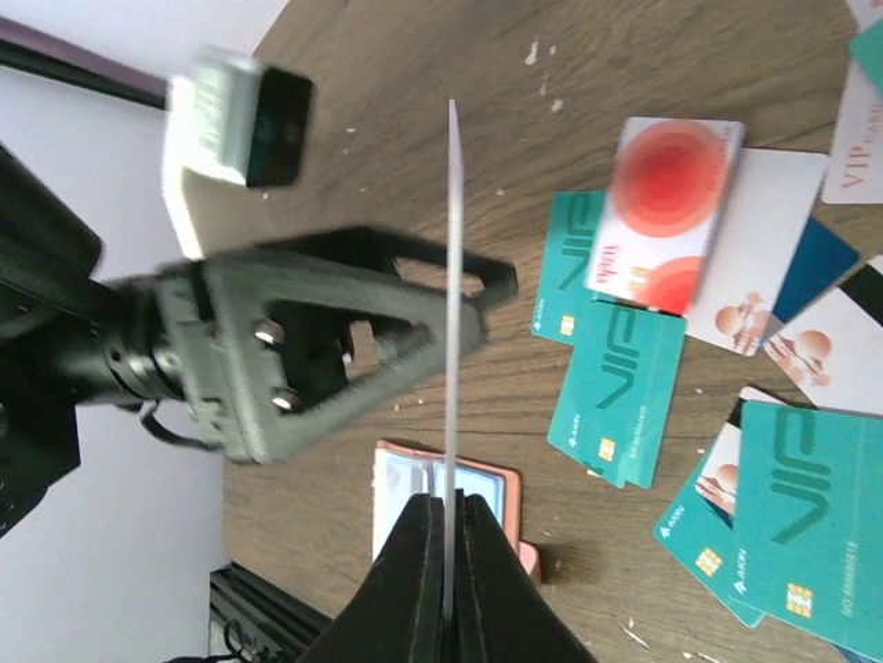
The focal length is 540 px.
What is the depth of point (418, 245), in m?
0.239
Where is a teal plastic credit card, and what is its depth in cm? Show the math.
Location: (562, 296)
Edge pixels: (566, 343), (592, 192)
Apparent size = √((592 − 566)² + (343 − 192)²) = 153 px
Actual size ≈ 8.6 cm
Distance = focal length × actual size / apparent size = 540 × 8.6 / 153 = 30.4 cm
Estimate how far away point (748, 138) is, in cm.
23.5
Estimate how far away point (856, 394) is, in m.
0.200
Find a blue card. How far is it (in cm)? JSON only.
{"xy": [822, 258], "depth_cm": 21.0}
